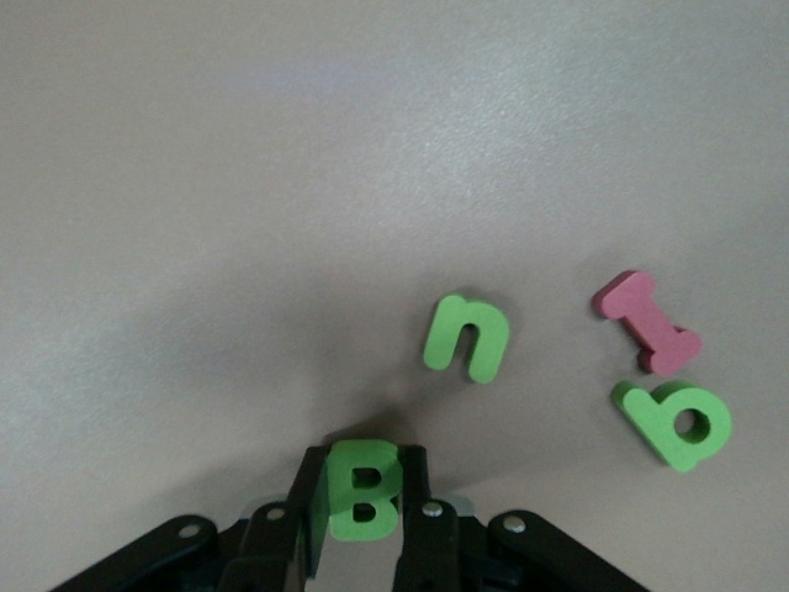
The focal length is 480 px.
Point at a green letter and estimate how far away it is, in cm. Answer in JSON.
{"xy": [654, 412], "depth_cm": 14.4}
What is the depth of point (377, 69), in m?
0.14
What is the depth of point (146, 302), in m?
0.15
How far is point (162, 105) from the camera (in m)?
0.15
